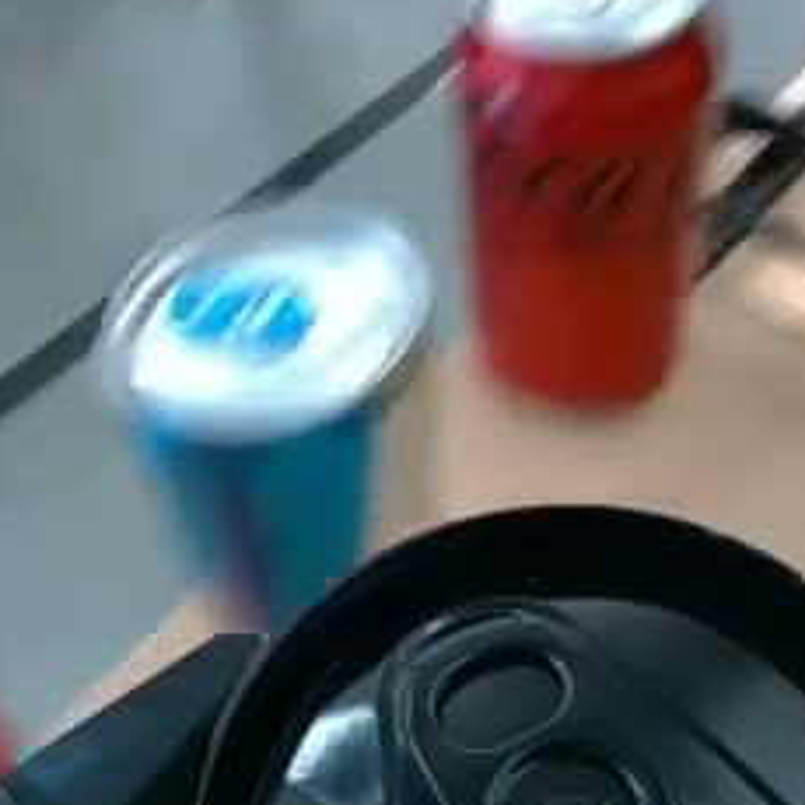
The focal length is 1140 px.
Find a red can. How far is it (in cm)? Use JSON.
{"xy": [589, 43], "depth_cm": 24.7}
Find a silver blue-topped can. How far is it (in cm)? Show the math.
Location: (271, 306)
Endpoints: (156, 468), (424, 331)
Apparent size = sqrt((424 - 156)^2 + (468 - 331)^2) = 301 px
True size ≈ 4.8 cm
Distance from the camera = focal length * true size / apparent size = 1140 * 4.8 / 301 = 18.2 cm
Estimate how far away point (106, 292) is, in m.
1.823
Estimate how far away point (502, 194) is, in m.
0.281
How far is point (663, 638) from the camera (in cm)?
9.2
